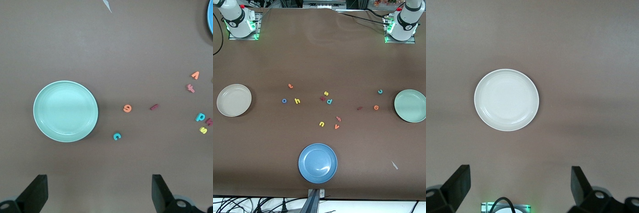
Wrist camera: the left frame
Does the green plate @ [65, 111] measure less than 8cm from side to side? (yes/no)
no
